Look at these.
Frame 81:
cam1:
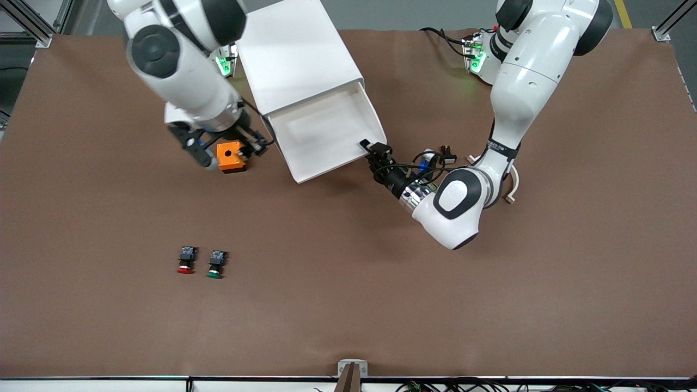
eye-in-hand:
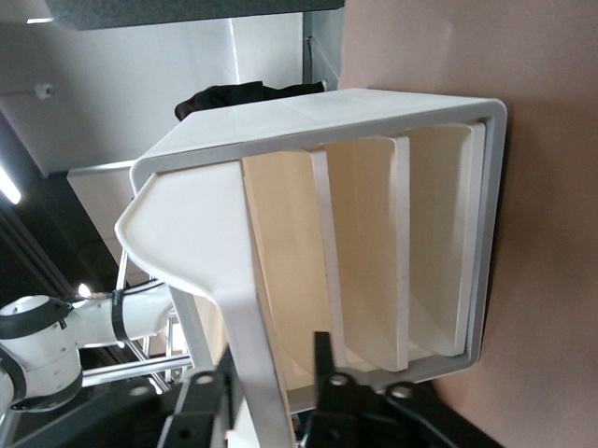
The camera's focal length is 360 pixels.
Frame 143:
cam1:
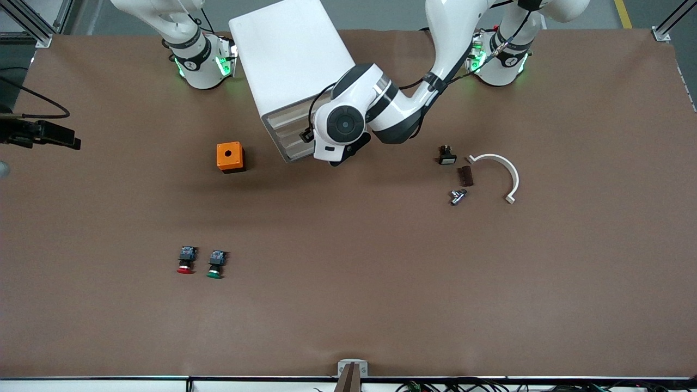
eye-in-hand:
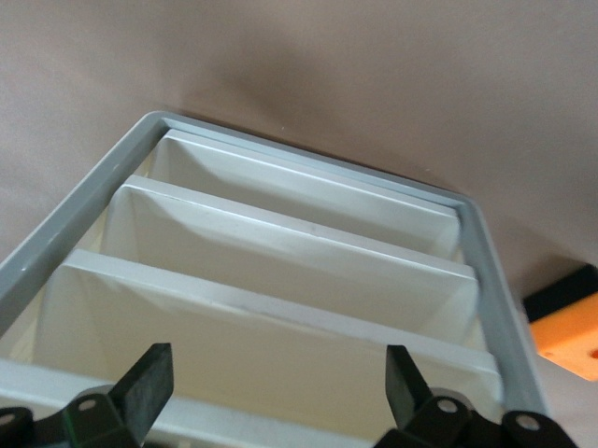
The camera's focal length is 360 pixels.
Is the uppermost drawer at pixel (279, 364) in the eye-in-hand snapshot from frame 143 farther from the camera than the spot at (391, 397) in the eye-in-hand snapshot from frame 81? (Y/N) Y
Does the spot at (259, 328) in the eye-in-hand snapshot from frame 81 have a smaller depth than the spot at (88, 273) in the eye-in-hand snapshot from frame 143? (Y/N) Y
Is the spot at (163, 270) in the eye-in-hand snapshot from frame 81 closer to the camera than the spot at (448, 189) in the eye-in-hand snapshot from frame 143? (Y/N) Y
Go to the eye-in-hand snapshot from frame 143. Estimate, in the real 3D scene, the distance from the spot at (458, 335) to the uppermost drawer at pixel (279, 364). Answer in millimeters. 129 millimetres
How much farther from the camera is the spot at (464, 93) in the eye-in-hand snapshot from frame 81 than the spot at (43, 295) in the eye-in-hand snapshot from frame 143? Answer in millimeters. 157 millimetres
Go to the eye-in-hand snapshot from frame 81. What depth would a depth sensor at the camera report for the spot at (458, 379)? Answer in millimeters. 438 millimetres
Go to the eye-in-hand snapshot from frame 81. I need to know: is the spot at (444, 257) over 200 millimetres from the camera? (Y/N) Y
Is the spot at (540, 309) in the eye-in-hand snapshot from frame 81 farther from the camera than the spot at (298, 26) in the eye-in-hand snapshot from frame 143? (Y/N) Y
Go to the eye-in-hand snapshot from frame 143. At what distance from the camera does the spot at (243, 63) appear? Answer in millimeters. 264 millimetres
